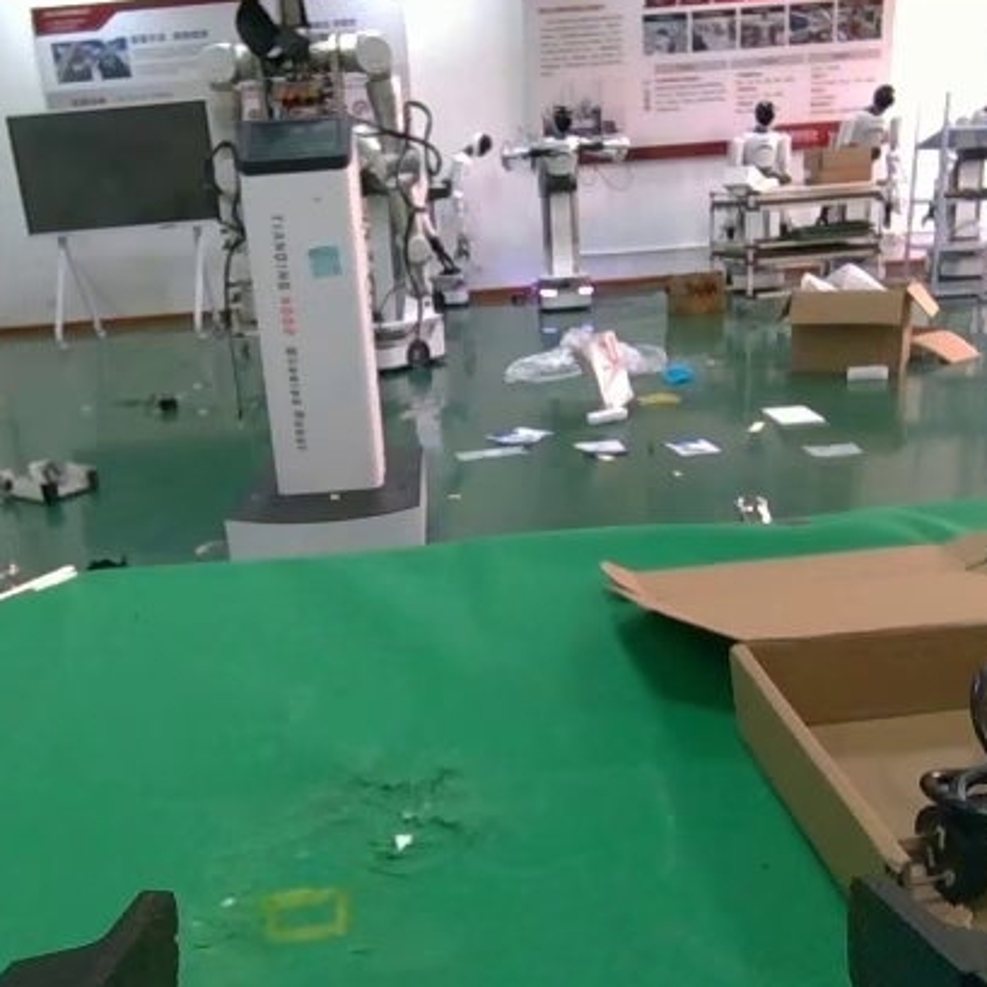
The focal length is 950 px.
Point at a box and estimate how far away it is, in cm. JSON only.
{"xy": [826, 167], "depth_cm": 575.2}
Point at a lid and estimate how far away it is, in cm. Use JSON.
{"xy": [966, 580], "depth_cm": 64.6}
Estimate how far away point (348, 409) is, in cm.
244.9
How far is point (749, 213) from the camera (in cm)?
577.0
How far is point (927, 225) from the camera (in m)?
5.745
